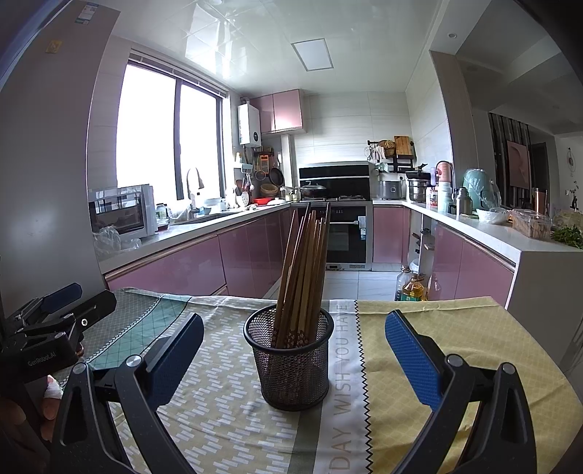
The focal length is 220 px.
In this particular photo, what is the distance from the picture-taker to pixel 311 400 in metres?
0.203

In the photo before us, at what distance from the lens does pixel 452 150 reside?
4.135ft

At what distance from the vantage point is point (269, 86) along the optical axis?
212.8cm

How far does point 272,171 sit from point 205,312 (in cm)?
268.4

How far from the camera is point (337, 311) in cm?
38.3

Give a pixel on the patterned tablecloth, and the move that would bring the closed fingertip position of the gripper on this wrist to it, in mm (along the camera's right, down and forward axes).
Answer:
[437, 328], offset (236, 88, 167)

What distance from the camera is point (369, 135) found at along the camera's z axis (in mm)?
2441

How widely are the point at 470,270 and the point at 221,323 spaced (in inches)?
35.46

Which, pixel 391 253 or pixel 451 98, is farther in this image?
pixel 391 253

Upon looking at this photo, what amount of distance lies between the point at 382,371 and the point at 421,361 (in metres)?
0.211

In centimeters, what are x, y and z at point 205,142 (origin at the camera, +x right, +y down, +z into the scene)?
(-91.9, -114.8, 200.9)

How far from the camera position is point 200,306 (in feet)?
1.378

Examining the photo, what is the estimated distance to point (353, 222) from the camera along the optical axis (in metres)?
2.307

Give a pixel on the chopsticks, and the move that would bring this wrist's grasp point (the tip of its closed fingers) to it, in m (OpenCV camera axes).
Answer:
(302, 269), offset (0.009, -0.017, 0.123)

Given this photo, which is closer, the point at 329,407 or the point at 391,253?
the point at 329,407

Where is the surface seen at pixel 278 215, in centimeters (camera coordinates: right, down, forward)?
(-14.2, -36.3, 219.9)

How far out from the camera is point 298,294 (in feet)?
0.797

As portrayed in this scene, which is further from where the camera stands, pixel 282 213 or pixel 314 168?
pixel 314 168

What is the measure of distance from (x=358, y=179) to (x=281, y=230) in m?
1.144

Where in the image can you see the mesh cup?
(295, 365)
